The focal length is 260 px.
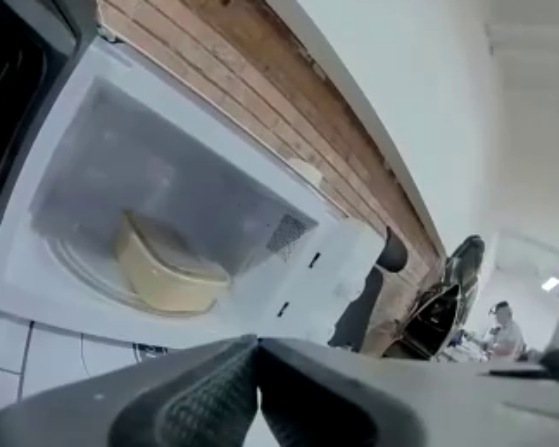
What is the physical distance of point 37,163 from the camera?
0.128 metres

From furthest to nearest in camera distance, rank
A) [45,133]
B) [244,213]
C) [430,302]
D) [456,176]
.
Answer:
[456,176], [430,302], [244,213], [45,133]

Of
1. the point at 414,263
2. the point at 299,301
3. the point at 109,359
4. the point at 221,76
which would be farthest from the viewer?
the point at 414,263

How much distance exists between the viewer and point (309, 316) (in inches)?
13.37

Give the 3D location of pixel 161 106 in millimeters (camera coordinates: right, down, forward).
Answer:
(-86, -87, 169)

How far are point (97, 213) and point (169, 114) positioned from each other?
298 mm

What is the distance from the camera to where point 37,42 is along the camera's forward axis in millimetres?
66

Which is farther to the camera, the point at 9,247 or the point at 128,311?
the point at 128,311

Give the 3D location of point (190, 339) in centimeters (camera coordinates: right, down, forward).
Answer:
(-10.0, 13.6, 27.8)

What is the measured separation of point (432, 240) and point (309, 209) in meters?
1.968

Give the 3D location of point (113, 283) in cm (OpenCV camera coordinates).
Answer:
(-17.1, 6.5, 23.6)

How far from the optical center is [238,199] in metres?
0.451

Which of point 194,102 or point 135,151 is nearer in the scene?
point 194,102

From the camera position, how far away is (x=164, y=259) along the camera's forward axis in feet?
0.843

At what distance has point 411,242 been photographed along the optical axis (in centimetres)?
175.7

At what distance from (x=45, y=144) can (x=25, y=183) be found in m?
0.031

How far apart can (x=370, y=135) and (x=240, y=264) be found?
89.9cm

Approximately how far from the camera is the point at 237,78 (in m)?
0.636

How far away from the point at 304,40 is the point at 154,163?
1.831 feet

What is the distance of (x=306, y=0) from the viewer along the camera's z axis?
20.39 inches

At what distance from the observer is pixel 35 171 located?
0.130m

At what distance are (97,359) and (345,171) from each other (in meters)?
1.011

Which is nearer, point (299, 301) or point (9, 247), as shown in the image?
point (9, 247)
